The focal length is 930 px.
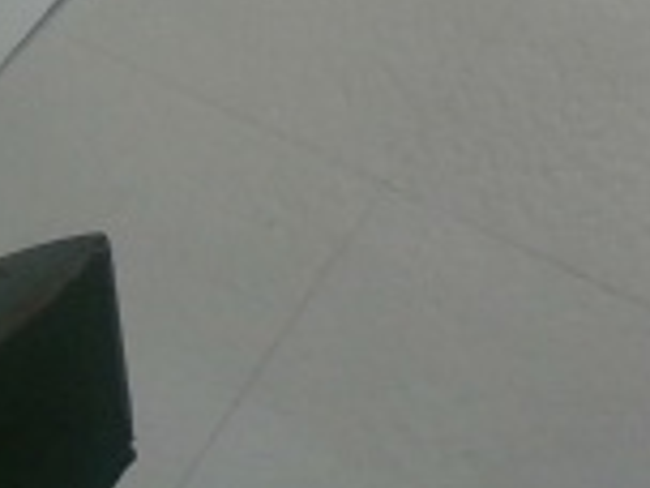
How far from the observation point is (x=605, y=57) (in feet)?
0.668

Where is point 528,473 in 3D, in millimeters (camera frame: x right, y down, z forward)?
(37, 41, 166)

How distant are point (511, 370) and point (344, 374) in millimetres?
33

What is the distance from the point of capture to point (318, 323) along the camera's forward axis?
191 mm

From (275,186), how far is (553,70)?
2.67 inches

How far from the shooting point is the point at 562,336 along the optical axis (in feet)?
0.577

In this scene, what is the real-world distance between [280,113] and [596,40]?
0.075 meters

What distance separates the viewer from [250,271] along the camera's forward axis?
20.1cm

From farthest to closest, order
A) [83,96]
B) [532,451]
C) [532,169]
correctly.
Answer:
[83,96], [532,169], [532,451]

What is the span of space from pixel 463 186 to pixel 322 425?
58 mm

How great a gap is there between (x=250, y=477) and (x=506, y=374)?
0.052 meters

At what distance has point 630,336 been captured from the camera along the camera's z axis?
172mm

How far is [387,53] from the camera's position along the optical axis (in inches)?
8.66

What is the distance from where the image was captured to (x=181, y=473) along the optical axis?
0.184m

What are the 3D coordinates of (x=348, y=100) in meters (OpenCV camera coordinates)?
(0.006, -0.033, 0.216)

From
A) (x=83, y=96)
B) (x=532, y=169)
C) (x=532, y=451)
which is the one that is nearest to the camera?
(x=532, y=451)

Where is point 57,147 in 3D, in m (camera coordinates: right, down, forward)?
(-0.061, -0.023, 0.230)

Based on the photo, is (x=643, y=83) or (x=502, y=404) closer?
(x=502, y=404)

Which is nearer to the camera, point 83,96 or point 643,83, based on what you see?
point 643,83

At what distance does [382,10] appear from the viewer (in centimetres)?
22.6

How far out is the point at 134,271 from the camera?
0.684 feet

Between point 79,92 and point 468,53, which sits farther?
point 79,92

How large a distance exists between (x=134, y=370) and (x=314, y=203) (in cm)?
5.0
